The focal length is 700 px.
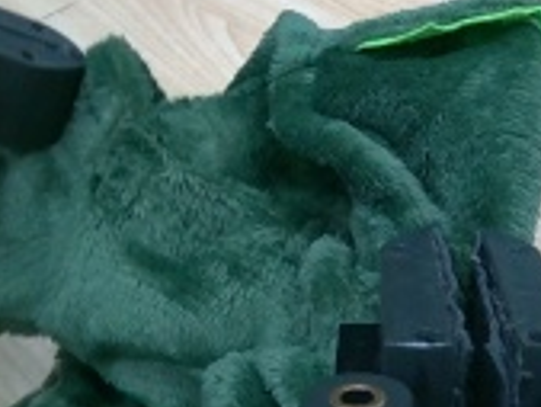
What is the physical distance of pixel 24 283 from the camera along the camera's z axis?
6.34 inches

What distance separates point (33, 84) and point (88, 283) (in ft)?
0.14

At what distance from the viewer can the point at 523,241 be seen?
10.4cm

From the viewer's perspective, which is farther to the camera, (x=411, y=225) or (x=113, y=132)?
(x=113, y=132)

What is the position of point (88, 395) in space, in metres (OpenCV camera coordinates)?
(-0.041, 0.045, 0.169)

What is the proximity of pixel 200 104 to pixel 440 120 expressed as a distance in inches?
2.50

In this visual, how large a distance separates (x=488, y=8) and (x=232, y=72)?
0.19 meters

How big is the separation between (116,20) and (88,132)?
0.22 meters

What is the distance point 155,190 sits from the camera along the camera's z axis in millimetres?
159

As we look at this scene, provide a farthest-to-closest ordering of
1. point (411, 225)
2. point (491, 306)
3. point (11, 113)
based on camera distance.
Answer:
point (11, 113)
point (411, 225)
point (491, 306)

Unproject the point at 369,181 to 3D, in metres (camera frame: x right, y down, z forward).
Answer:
(0.018, -0.004, 0.125)

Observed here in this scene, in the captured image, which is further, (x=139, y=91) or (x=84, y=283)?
(x=139, y=91)

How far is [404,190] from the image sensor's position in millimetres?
122

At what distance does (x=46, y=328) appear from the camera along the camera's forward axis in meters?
0.16

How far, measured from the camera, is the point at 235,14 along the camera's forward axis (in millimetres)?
353

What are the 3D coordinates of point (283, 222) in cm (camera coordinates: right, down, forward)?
(0.3, 0.4, 15.3)

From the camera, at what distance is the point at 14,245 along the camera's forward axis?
6.51 inches

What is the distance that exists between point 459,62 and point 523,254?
57 millimetres

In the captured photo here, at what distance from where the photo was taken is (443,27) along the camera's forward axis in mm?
141

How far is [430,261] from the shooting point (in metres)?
0.10

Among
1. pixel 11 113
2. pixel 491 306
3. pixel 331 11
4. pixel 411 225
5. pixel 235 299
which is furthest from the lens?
pixel 331 11

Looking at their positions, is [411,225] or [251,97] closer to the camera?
[411,225]
